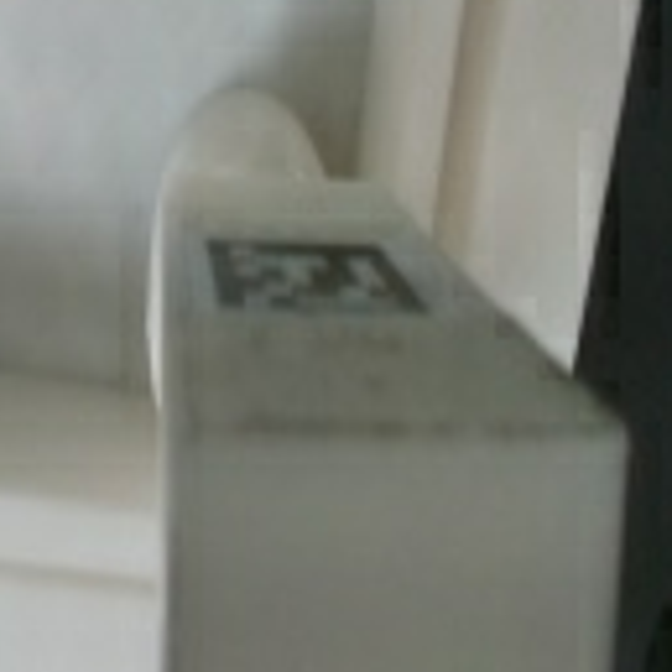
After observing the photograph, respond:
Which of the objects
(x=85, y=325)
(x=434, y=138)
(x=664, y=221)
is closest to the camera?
(x=434, y=138)

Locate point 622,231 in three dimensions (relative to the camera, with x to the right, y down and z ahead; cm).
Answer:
(5.6, -1.2, 16.9)

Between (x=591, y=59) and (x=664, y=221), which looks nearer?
(x=591, y=59)

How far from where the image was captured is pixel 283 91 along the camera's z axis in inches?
5.71

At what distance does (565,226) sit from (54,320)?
88mm

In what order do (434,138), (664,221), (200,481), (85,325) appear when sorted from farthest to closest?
(664,221)
(85,325)
(434,138)
(200,481)

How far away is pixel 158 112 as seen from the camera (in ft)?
0.463

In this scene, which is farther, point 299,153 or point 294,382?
point 299,153

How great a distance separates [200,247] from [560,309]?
7.0 centimetres

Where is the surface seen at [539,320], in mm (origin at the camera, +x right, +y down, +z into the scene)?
(32, -2, 137)

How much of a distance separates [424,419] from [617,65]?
0.085 m

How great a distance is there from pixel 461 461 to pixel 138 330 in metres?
0.103

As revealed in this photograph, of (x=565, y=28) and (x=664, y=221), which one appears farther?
(x=664, y=221)

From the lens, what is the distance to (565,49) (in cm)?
12.7

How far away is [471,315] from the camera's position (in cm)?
6.9

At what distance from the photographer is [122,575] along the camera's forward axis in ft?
0.434

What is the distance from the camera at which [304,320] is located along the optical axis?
71mm

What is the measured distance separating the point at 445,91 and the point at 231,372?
0.229 feet

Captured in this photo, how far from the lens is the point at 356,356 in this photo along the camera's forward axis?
63 mm

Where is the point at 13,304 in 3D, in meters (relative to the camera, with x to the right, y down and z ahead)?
(-0.058, -0.003, 0.143)

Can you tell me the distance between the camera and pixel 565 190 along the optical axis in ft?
0.434

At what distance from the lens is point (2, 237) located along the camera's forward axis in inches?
5.52

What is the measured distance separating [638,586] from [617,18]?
8.8cm
